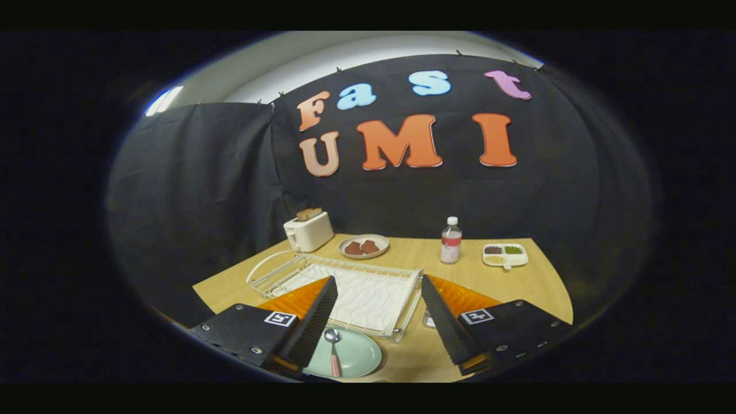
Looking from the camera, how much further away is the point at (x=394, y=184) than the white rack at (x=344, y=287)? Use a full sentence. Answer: Taking the white rack at (x=344, y=287) as the reference, the point at (x=394, y=184) is farther away by 11.3 in.
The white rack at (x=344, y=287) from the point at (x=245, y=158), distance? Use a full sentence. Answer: The distance of the white rack at (x=344, y=287) from the point at (x=245, y=158) is about 38.5 in.
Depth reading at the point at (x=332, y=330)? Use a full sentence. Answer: Measured from the camera, the point at (x=332, y=330) is 10.6 in away.
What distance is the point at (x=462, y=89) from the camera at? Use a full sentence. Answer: From the lens, the point at (x=462, y=89) is about 19.1 in away.
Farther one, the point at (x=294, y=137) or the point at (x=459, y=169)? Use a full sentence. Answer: In terms of distance to the camera, between the point at (x=294, y=137) and the point at (x=459, y=169) the larger belongs to the point at (x=294, y=137).
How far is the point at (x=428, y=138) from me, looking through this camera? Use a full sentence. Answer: In this image, the depth of the point at (x=428, y=138) is roughly 24.3 in.
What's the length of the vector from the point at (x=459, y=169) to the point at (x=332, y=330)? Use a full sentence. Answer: The estimated distance from the point at (x=332, y=330) to the point at (x=459, y=169) is 28.1 in.
